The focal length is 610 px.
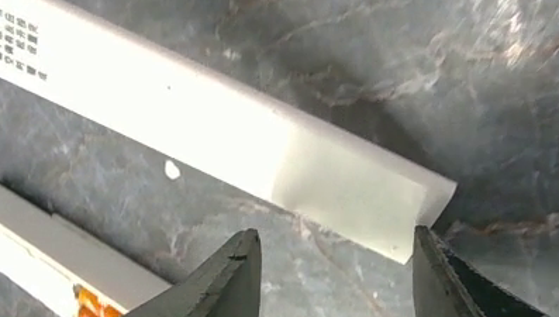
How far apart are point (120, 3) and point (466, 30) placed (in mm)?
116

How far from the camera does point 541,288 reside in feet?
0.433

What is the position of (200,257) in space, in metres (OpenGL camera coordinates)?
(-0.027, -0.035, -0.218)

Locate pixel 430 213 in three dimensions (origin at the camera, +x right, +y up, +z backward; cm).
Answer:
(3.5, -1.3, -13.7)

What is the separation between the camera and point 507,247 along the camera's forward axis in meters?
0.134

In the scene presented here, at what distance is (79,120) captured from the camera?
0.238 metres

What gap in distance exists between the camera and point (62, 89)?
0.152 meters

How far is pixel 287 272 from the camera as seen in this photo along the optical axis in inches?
7.44

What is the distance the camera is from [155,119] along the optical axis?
147 millimetres

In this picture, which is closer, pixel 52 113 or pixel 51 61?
pixel 51 61

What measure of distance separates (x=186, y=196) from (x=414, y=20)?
0.357 feet

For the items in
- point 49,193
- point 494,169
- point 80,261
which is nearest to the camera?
point 494,169

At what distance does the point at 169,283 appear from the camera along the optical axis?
237 millimetres

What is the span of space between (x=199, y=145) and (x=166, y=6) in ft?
0.185

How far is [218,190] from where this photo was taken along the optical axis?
19.7cm

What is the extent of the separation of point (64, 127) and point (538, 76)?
0.617ft

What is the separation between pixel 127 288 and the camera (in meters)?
0.230

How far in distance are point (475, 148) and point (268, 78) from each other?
61 mm

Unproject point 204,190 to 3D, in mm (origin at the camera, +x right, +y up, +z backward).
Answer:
(-24, -11, -202)

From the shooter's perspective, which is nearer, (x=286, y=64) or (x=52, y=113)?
(x=286, y=64)

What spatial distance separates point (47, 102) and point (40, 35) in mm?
109

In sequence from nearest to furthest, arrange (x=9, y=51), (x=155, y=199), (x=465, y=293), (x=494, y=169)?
(x=465, y=293) → (x=494, y=169) → (x=9, y=51) → (x=155, y=199)

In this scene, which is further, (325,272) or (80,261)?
(80,261)
